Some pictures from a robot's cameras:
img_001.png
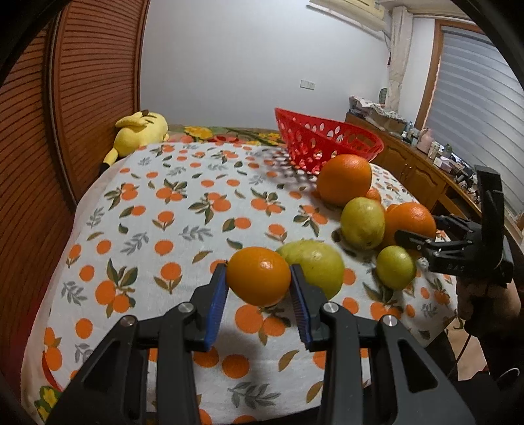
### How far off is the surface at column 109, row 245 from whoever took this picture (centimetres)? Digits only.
17.9

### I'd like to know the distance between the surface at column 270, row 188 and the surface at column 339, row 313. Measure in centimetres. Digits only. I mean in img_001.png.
26.4

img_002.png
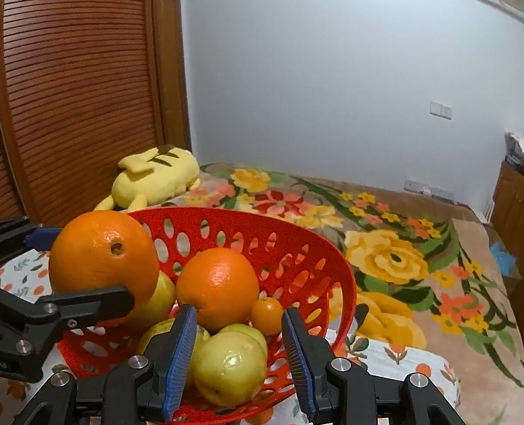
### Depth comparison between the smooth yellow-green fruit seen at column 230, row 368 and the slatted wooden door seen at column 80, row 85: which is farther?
slatted wooden door

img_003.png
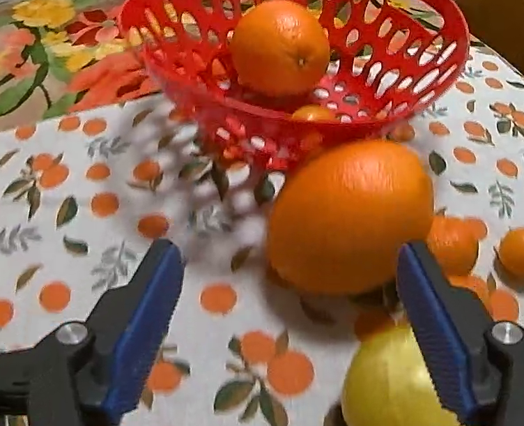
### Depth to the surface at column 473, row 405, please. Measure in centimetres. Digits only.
6.7

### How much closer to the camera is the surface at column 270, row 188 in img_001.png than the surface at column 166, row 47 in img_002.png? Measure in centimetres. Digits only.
132.9

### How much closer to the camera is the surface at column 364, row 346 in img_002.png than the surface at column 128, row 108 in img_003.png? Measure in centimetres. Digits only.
10.9

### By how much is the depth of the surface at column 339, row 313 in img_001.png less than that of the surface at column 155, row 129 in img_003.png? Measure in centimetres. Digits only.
26.3

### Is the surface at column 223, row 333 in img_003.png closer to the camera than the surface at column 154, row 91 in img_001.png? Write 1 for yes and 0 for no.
1

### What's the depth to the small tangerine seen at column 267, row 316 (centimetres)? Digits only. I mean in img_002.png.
22.2

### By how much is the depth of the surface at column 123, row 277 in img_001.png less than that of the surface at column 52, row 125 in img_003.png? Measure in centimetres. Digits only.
17.4

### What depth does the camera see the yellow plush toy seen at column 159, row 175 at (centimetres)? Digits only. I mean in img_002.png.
95.2

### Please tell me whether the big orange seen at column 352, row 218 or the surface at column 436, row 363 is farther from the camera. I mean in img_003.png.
big orange seen at column 352, row 218

